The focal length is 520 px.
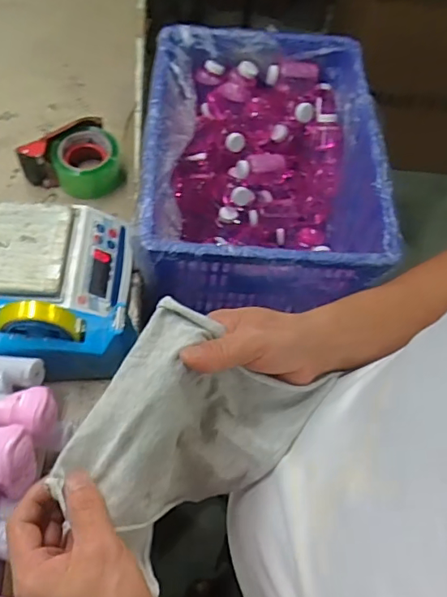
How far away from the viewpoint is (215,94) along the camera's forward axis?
37.00 inches

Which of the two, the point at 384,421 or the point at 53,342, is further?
the point at 53,342

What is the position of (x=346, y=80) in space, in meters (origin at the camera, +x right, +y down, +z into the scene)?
(0.223, -0.396, 0.965)

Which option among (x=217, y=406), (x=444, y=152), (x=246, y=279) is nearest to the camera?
(x=217, y=406)

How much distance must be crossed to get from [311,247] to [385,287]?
0.551 meters

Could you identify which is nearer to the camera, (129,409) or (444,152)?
(129,409)

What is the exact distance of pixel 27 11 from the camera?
1.151 metres

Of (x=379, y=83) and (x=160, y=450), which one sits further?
(x=379, y=83)

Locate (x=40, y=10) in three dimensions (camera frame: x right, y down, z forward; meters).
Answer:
(-0.409, -0.640, 1.141)

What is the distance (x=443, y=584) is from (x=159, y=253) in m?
0.533

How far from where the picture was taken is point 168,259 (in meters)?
0.685

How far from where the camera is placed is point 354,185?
87.4 cm

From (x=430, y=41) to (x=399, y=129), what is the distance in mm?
270

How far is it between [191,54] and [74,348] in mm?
599

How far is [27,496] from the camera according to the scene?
32.3 cm

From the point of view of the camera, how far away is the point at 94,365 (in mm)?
643

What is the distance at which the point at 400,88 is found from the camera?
163.2cm

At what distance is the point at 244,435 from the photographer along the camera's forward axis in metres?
0.380

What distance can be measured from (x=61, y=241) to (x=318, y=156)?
0.525 m

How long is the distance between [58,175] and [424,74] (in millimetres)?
1275

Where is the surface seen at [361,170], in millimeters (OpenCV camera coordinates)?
(217, -201, 837)

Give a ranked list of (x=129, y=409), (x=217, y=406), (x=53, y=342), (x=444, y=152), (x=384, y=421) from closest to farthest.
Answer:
(x=384, y=421)
(x=129, y=409)
(x=217, y=406)
(x=53, y=342)
(x=444, y=152)

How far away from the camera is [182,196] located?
1011mm
